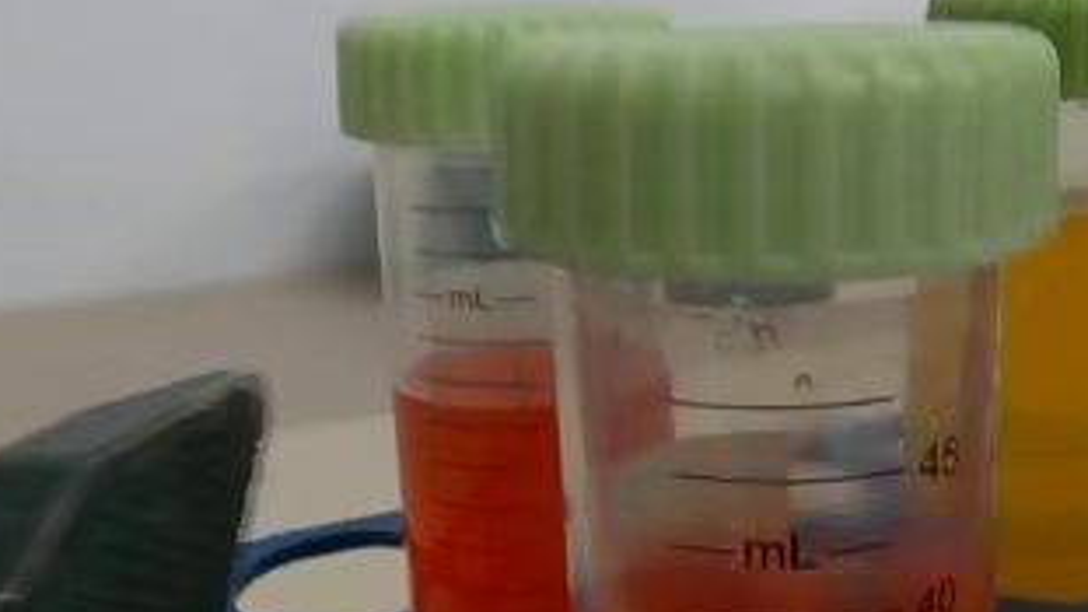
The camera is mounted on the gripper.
1. If someone looks at this photo as it is, which side, left or right, should they search for the green cap at pixel (802, 152)?
Right
2. Which way should the camera pan to push the green cap at pixel (802, 152) out of the frame as quickly as possible: right or left?
Left
